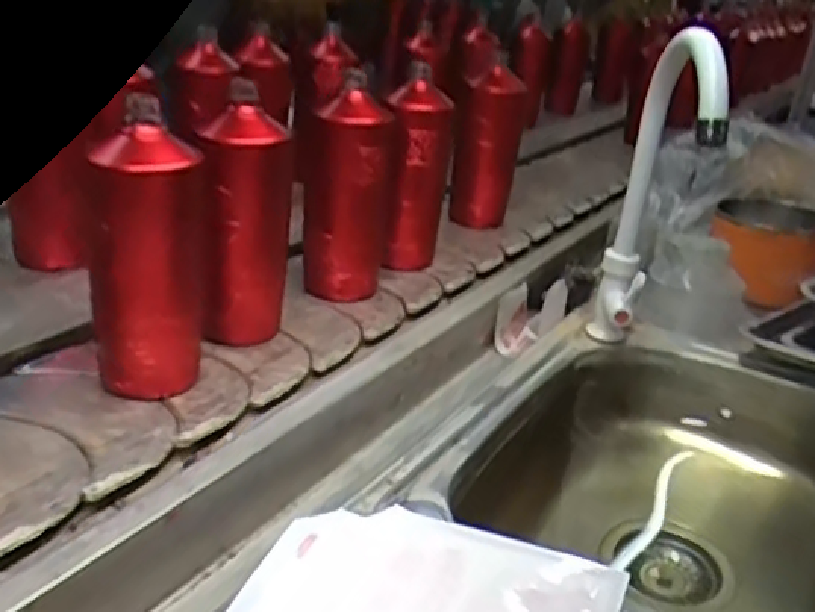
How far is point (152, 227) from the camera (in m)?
0.604
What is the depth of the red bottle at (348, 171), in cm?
84.5
